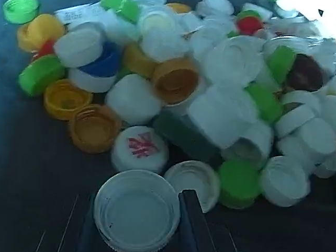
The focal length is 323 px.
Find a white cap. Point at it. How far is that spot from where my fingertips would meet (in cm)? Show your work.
Where the fingertips would meet: pixel (132, 204), depth ~ 13.1 cm
White cap: pixel (136, 220), depth ~ 11.3 cm
Forward = object depth - fingertip depth = 11.3 - 13.1 = -1.8 cm
Right of the fingertips ~ 0.2 cm
Down from the fingertips ~ 0.1 cm
Straight-line distance = sqrt(forward**2 + right**2 + down**2) = sqrt((-1.8)**2 + 0.2**2 + 0.1**2) = 1.8 cm
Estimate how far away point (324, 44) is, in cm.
25.8
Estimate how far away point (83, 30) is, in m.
0.204
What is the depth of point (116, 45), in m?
0.205
